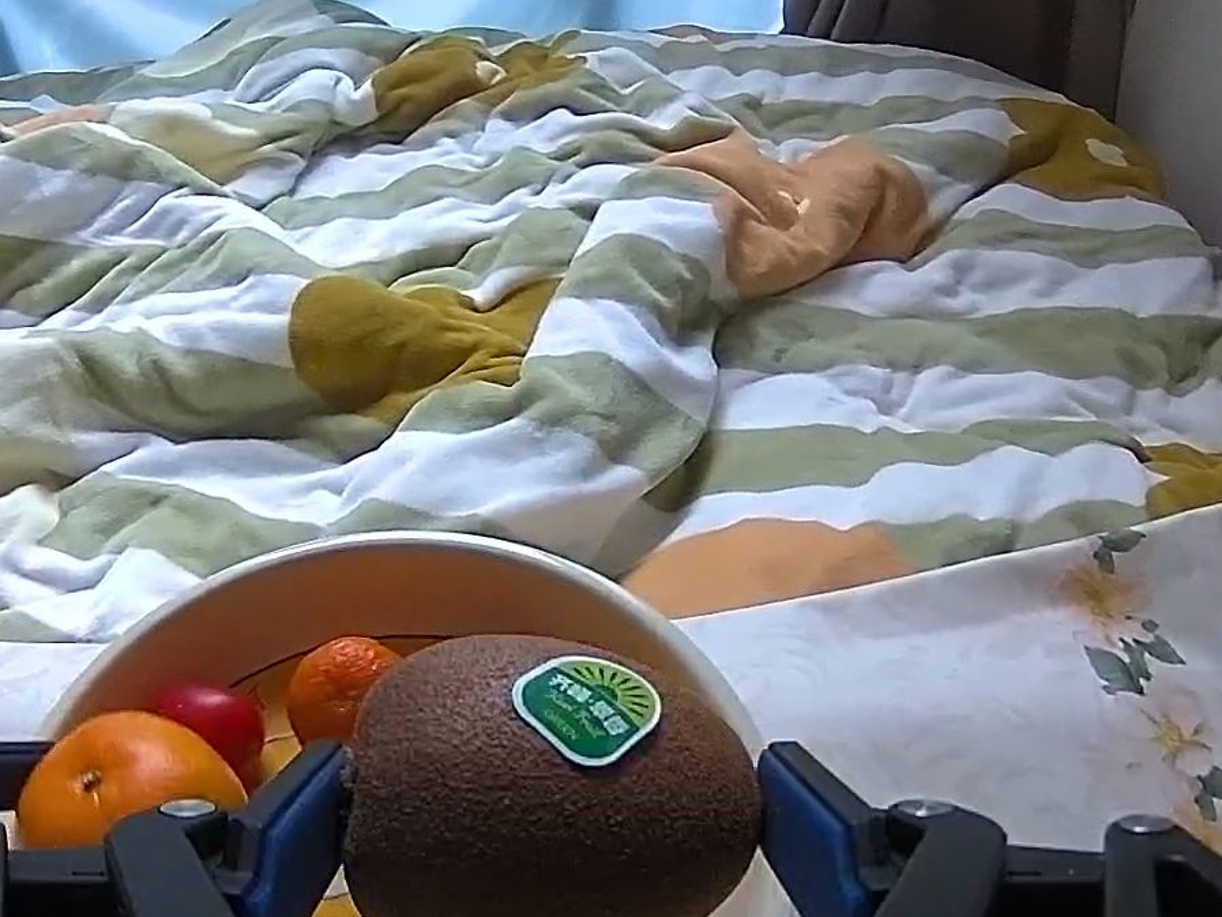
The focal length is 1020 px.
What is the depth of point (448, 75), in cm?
97.1
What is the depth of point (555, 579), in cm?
27.7
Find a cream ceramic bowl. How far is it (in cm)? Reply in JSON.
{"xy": [394, 582], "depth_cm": 28.8}
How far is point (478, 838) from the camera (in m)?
0.114
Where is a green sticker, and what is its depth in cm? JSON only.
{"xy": [583, 705], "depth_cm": 12.3}
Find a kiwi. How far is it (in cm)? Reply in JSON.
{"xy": [500, 859], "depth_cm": 11.3}
